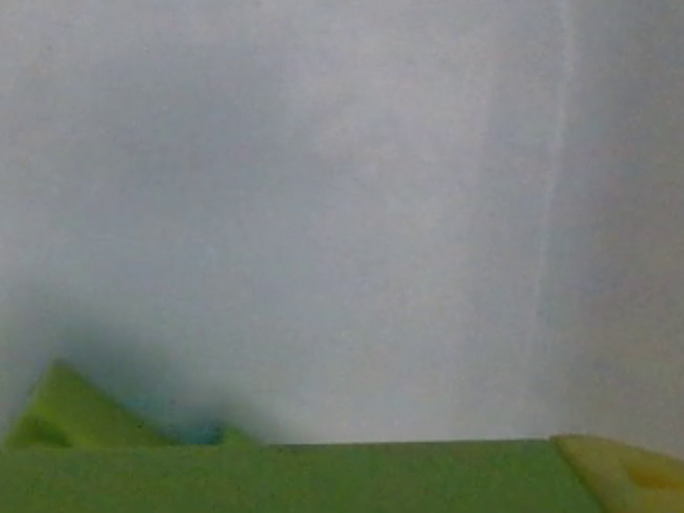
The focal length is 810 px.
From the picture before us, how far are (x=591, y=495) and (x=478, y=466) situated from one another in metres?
0.01

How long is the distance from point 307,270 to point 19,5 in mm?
66

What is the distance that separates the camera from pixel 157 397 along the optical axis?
144 millimetres

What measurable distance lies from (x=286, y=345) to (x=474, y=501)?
0.07 meters

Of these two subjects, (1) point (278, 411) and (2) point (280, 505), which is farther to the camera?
(1) point (278, 411)

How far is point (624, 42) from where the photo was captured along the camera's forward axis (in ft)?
0.45

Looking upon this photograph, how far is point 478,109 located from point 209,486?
0.09 m

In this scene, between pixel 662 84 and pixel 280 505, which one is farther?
pixel 662 84

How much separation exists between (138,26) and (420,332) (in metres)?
0.07

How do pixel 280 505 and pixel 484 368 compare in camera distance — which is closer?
pixel 280 505

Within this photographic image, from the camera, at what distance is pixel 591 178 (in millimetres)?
143

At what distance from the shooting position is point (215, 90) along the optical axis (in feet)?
0.44

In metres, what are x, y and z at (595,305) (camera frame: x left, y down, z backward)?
(-0.044, 0.008, -0.149)

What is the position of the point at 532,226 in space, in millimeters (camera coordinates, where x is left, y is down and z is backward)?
(-33, -6, -146)

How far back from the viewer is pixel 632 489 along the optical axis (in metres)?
0.08

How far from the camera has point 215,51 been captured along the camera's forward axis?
0.433 feet

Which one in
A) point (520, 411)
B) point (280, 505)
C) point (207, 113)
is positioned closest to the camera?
point (280, 505)

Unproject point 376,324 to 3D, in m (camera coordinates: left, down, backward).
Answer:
(-0.006, 0.012, -0.148)

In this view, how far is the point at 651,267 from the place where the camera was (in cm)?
14.6

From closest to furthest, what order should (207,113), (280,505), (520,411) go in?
1. (280,505)
2. (207,113)
3. (520,411)

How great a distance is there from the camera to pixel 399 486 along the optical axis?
81mm

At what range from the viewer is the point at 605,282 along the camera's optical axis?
0.15m
